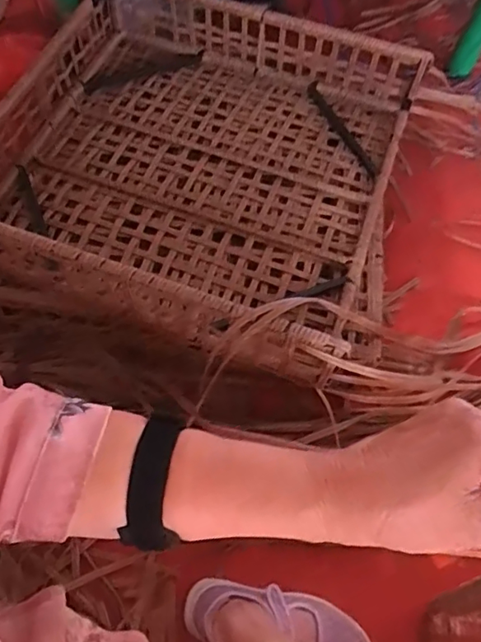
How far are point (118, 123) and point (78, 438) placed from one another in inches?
29.64

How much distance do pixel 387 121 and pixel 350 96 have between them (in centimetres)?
8.4

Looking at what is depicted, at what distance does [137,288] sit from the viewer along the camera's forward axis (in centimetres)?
76.6

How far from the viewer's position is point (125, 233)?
838 millimetres

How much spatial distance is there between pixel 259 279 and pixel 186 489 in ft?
1.877

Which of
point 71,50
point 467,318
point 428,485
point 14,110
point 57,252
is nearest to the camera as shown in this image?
point 428,485

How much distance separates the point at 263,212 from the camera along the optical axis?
89.6 cm

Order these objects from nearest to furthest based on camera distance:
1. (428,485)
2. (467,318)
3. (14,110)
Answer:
(428,485) → (14,110) → (467,318)

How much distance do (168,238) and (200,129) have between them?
232 mm

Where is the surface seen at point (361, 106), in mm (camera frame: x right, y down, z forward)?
(225, -402, 1036)

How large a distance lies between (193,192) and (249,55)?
0.318 meters

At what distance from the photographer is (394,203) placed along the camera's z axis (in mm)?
1110

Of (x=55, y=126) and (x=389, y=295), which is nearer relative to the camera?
(x=55, y=126)

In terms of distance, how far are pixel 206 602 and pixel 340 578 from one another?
21.8 centimetres

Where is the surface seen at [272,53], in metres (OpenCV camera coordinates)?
(0.057, -0.489, 1.003)

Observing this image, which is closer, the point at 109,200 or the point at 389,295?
the point at 109,200

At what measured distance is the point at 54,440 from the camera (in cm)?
28.9

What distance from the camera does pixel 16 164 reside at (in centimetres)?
82.7

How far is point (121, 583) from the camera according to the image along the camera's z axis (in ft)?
2.462

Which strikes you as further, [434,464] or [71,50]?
[71,50]

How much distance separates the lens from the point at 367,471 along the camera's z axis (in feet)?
0.915

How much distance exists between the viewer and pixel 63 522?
29.0cm

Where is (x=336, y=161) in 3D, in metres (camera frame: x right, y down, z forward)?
(0.166, -0.280, 0.963)
